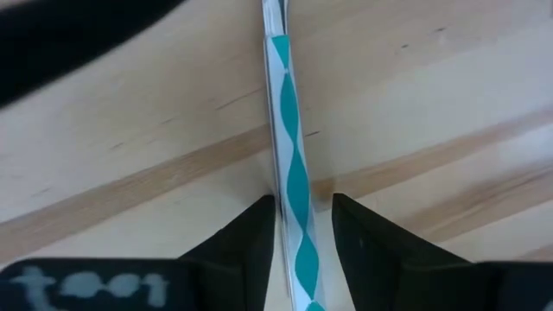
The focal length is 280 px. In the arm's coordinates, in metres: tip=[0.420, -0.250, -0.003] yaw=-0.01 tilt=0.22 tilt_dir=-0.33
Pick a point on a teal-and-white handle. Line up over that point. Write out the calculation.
Teal-and-white handle: pixel (295, 193)
Spot straight below the gripper: (304, 207)
Error right in the image: about -0.007 m
Error up in the image: about 0.013 m
Image right, in the arm's axes = (cos(yaw), sin(yaw)) = (cos(-0.01), sin(-0.01)) = (1.000, -0.010)
Image up, in the arm's axes = (-sin(yaw), cos(yaw)) = (0.010, 1.000)
Move = error right * image right + error up * image up = -0.007 * (1.000, -0.010) + 0.013 * (0.010, 1.000) = (-0.007, 0.013) m
Goal = tip + move = (0.420, -0.250) + (-0.007, 0.013) = (0.413, -0.237) m
Length of the move = sqrt((-0.007)^2 + 0.013^2) = 0.015 m
Lined up before the move (within 0.02 m)? 0.015 < 0.02, so yes
